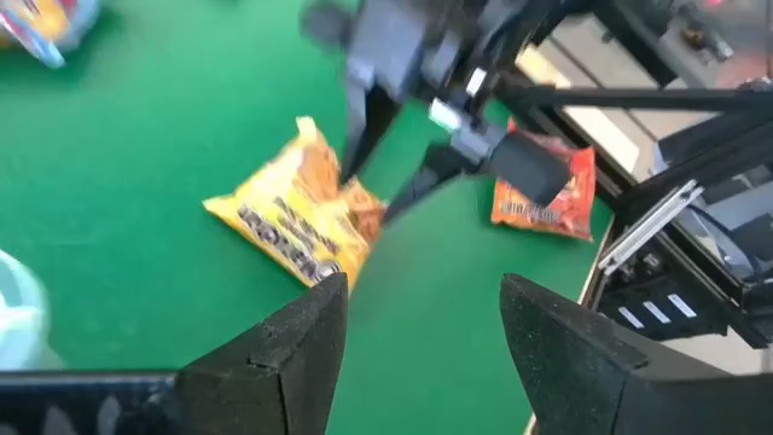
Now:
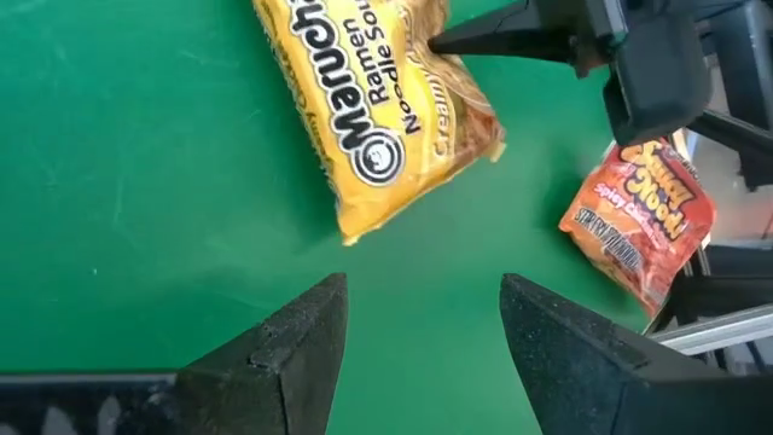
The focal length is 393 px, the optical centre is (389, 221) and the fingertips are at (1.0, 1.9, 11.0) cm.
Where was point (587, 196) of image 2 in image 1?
[501, 193]
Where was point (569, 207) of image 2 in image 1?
[492, 206]
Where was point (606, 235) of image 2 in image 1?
[525, 210]
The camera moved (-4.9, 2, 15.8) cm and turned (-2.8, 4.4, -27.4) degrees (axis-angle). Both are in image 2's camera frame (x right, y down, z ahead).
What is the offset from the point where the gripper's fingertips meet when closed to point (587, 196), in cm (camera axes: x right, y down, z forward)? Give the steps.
Same point in image 1: (501, 193)
Lens distortion: small
With the camera's turn undone = (501, 193) rotated by (2.8, -4.4, 27.4) degrees = (475, 222)
Shift in x = 475 - 587 = -112 px
Pixels from centre = 475 - 389 = 86 px
Depth = (focal length * move right - pixels from centre * move ahead) / shift = (393 * (-4.9) - 86 * 15.8) / (-112) = (-1925.7 - 1358.8) / (-112) = -3284.5 / (-112) = 29.3 cm
Right of the camera = (x - centre x) * depth / focal length = (587 - 389) * 29.3 / 393 = 14.8 cm
Down from the camera = (y - centre y) * depth / focal length = (196 - 221) * 29.3 / 393 = -1.9 cm
From the fingertips = (right, down, depth) - fingertips = (14.8, -1.9, 29.3) - (1.0, 1.9, 11.0) = (13.8, -3.8, 18.3) cm
Between the fingers? no
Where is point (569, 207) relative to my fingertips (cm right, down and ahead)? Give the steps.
Same point in image 1: (492, 206)
Lens distortion: small
With the camera's turn undone = (492, 206) rotated by (2.8, -4.4, 27.4) degrees = (461, 229)
Shift in x = 461 - 569 = -108 px
Pixels from centre = 461 - 389 = 72 px
Depth = (focal length * move right - pixels from centre * move ahead) / shift = (393 * (-4.9) - 72 * 15.8) / (-108) = (-1925.7 - 1137.6) / (-108) = -3063.3 / (-108) = 28.4 cm
Right of the camera = (x - centre x) * depth / focal length = (569 - 389) * 28.4 / 393 = 13.0 cm
Down from the camera = (y - centre y) * depth / focal length = (207 - 221) * 28.4 / 393 = -1.0 cm
From the fingertips = (right, down, depth) - fingertips = (13.0, -1.0, 28.4) - (1.0, 1.9, 11.0) = (12.0, -2.9, 17.4) cm
Between the fingers? no
